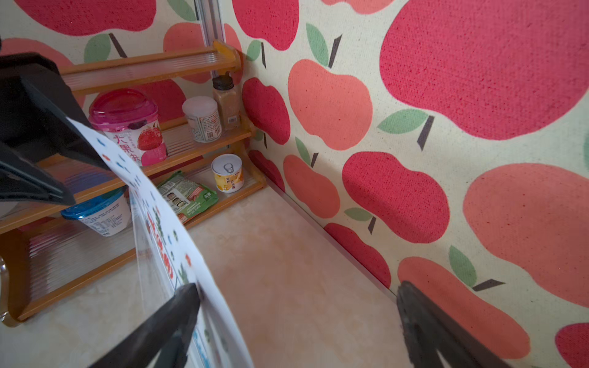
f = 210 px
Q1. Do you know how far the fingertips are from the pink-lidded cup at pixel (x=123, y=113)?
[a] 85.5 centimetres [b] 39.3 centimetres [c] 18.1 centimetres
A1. [b] 39.3 centimetres

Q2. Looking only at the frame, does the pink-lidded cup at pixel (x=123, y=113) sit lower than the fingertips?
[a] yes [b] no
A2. [b] no

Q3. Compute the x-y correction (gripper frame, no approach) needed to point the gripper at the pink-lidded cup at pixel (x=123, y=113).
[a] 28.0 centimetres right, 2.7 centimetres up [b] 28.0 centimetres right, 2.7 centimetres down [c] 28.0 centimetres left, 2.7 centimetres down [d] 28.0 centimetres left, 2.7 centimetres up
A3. [d] 28.0 centimetres left, 2.7 centimetres up

